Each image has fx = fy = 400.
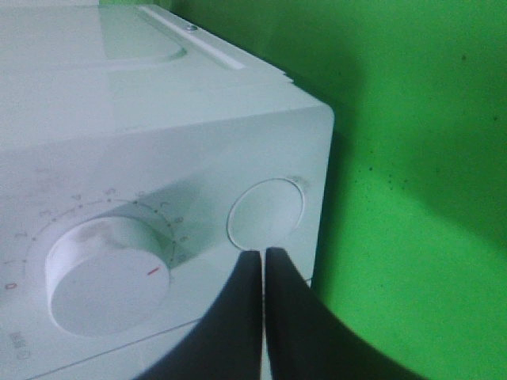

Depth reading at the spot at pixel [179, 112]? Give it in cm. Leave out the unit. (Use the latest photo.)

14.0

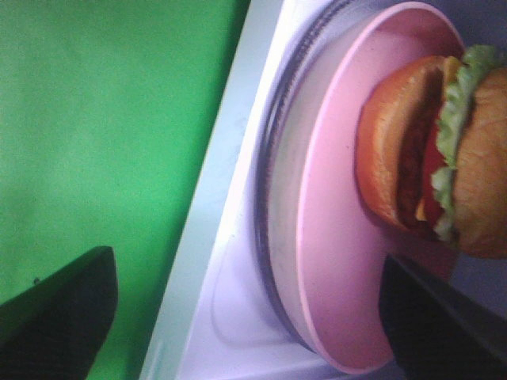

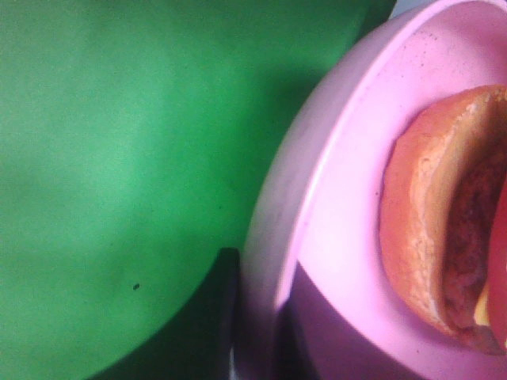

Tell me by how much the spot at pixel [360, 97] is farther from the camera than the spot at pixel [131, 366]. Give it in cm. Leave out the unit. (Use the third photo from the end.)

9.8

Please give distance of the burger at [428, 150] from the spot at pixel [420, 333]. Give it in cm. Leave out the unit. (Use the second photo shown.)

12.3

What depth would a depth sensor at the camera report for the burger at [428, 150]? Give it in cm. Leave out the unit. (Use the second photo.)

19.9

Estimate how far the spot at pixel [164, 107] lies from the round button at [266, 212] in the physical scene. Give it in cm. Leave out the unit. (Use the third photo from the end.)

5.5

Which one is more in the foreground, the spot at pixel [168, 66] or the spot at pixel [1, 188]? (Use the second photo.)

spot at pixel [1, 188]

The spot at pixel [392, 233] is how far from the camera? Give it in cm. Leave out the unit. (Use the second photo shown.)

26.3

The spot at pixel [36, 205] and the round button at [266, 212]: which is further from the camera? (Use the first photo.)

round button at [266, 212]

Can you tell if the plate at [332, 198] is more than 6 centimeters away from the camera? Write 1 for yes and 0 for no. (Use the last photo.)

1

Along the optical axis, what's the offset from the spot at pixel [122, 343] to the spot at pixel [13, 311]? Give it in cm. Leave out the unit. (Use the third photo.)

-2.7

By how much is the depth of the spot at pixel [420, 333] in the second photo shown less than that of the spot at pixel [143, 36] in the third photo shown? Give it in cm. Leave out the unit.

6.5

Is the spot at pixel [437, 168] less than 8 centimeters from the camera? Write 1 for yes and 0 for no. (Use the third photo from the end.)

0

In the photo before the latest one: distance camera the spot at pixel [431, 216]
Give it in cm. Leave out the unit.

20.2

